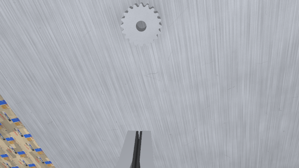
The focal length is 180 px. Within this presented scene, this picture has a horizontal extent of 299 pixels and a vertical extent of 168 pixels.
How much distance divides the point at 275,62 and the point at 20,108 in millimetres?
328

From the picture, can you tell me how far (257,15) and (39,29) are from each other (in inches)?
9.02

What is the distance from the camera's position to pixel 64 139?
10.43 inches

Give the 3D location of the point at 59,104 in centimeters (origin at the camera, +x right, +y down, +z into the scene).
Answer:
(-12.1, 2.8, 23.5)

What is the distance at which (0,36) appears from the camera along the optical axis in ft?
0.629

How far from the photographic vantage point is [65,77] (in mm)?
215

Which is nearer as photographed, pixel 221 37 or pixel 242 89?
pixel 221 37

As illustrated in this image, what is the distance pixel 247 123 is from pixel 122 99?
179 mm

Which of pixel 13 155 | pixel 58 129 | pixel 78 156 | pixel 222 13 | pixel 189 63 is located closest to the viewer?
pixel 222 13

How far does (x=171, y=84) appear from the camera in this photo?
21.8 centimetres

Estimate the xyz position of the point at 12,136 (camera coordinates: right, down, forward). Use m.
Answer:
(-1.075, 0.414, 1.377)

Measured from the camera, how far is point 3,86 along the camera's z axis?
0.222m

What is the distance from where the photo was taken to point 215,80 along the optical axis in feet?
0.705

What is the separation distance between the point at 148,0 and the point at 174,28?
1.52 inches

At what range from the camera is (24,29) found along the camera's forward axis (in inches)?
7.39

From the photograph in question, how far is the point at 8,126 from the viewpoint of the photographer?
4.353ft

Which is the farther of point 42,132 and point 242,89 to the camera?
point 42,132
